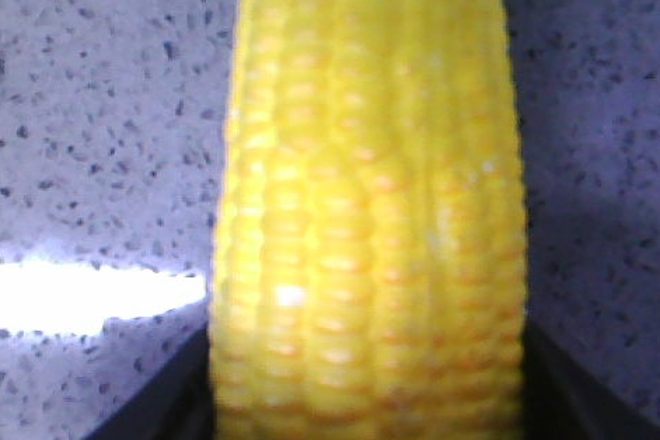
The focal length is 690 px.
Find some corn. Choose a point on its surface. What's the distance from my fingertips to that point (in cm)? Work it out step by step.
Where the fingertips would meet: pixel (367, 377), depth ~ 11.7 cm
Corn: pixel (369, 233), depth ~ 8.3 cm
Ahead = object depth - fingertip depth = 8.3 - 11.7 = -3.4 cm
Right of the fingertips ~ -0.1 cm
Down from the fingertips ~ -2.6 cm
Total distance = sqrt(ahead**2 + right**2 + down**2) = sqrt((-3.4)**2 + (-0.1)**2 + (-2.6)**2) = 4.3 cm
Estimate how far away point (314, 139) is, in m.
0.086
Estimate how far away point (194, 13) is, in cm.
13.4
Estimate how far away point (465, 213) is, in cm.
8.8
